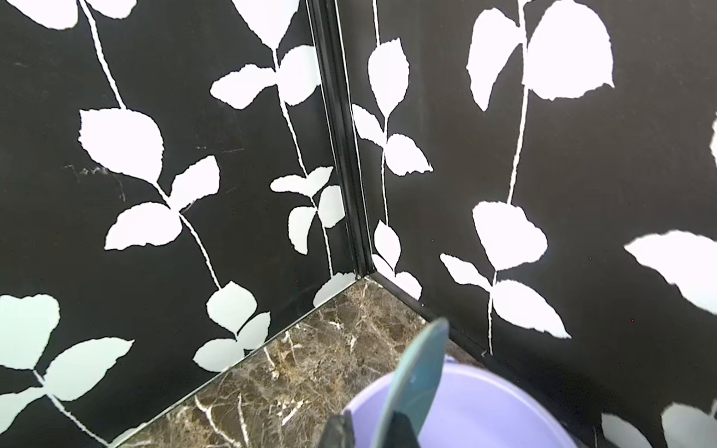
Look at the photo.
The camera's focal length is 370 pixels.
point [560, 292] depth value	17.2 inches
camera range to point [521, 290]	19.0 inches
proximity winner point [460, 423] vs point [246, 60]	point [460, 423]
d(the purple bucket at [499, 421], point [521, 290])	7.2 inches
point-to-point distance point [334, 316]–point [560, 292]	14.5 inches
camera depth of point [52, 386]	19.8 inches
